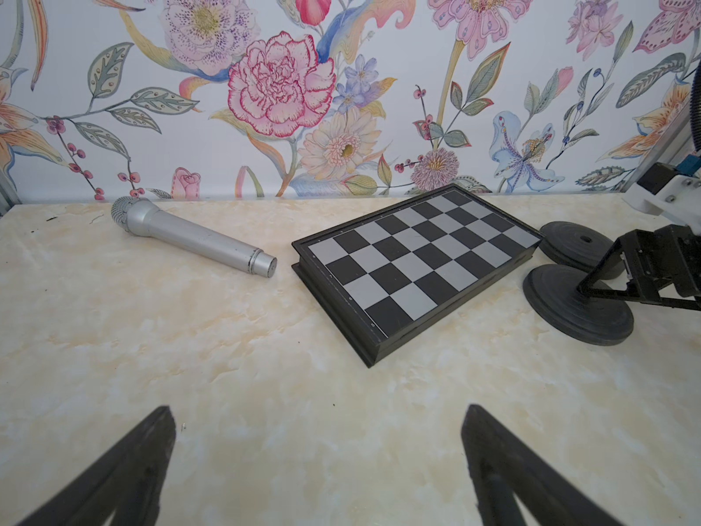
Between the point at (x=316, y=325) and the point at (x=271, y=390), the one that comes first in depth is the point at (x=271, y=390).
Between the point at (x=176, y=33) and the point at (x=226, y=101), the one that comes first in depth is the point at (x=176, y=33).
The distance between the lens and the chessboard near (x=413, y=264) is 13.9 inches.
